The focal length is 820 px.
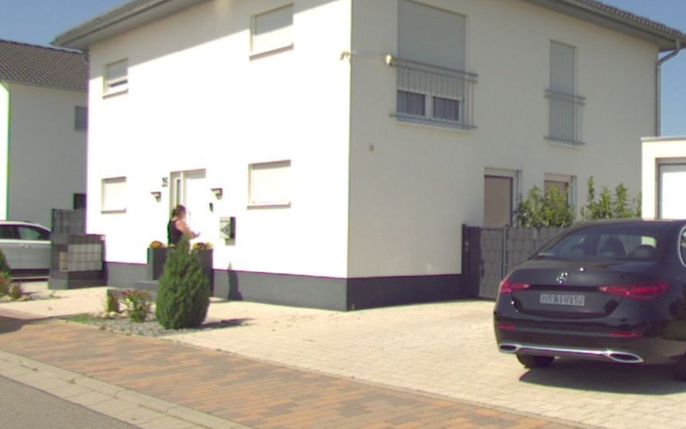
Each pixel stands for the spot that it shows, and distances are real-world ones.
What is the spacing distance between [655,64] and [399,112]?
7.81 m

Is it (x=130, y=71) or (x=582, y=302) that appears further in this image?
(x=130, y=71)

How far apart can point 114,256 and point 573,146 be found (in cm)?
1078

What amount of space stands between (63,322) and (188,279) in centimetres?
260

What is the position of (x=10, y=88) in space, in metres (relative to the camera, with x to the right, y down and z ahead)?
(-9.38, -3.54, 26.32)

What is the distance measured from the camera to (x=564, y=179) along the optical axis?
16516 millimetres

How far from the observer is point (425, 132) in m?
14.1

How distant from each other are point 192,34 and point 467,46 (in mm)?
5823

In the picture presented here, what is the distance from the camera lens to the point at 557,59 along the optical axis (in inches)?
643

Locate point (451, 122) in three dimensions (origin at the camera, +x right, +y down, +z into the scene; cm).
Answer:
(193, -158, 1453)

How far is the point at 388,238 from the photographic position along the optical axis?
13625mm

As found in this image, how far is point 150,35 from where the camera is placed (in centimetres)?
1901

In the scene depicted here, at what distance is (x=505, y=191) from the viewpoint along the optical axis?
19.4 meters

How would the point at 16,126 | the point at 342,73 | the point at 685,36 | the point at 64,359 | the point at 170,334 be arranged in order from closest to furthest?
the point at 64,359 < the point at 170,334 < the point at 342,73 < the point at 685,36 < the point at 16,126

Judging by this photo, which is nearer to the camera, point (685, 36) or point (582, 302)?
point (582, 302)

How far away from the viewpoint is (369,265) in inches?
526

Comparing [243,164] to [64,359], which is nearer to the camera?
[64,359]

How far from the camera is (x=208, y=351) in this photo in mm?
10014

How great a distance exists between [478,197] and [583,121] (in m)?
3.57

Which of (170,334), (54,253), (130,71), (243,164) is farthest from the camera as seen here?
(54,253)

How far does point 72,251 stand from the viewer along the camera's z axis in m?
20.5

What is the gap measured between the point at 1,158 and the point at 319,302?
1623cm

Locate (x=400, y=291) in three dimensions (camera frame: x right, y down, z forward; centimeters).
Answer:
(98, 124, 1382)
